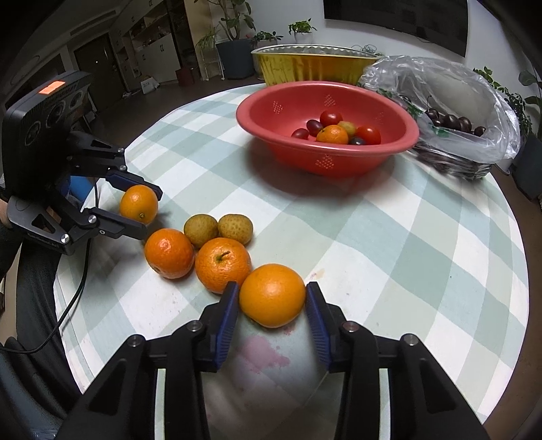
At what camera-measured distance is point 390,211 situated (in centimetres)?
16.6

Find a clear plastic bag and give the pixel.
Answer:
(474,102)

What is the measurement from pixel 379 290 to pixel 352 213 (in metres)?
0.070

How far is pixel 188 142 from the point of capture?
267 millimetres

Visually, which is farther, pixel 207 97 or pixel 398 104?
pixel 207 97

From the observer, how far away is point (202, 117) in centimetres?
31.6

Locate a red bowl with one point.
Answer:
(281, 135)

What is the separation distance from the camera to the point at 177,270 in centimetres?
13.6

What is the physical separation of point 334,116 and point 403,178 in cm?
11.6

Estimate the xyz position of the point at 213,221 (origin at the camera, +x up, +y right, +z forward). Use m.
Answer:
(0.011, -0.044, 0.155)

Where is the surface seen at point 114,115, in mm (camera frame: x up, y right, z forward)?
(2053, -2675, 2331)

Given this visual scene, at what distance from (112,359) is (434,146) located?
0.304 meters

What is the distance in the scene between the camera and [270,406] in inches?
3.77

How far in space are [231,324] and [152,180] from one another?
219mm

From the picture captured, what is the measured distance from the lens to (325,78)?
0.240 meters

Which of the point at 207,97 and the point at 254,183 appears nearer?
the point at 254,183

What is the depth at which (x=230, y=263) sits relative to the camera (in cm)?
12.7

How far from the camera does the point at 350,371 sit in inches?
2.17

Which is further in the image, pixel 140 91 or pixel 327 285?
pixel 140 91
